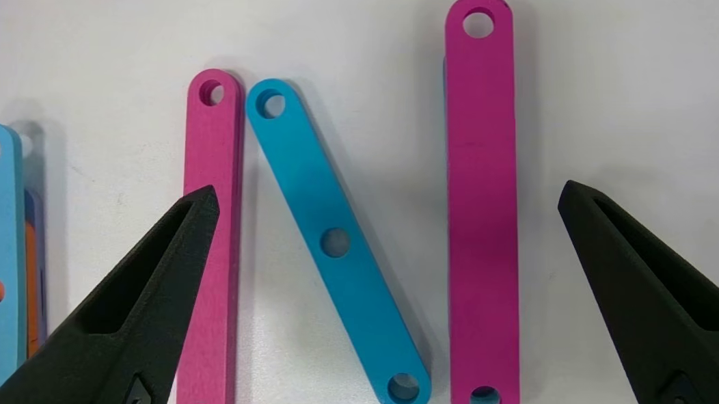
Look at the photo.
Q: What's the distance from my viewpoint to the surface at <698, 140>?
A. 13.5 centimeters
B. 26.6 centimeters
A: A.
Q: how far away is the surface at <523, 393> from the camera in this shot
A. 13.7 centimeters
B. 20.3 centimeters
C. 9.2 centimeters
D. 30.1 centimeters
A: A.
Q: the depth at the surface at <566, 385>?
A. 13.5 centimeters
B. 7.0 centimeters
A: A.
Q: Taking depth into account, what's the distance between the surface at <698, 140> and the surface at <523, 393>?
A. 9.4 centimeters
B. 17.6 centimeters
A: A.
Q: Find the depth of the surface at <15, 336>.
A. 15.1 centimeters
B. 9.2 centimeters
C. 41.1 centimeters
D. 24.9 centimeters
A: A.
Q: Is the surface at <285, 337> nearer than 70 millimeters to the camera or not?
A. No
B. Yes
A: A.
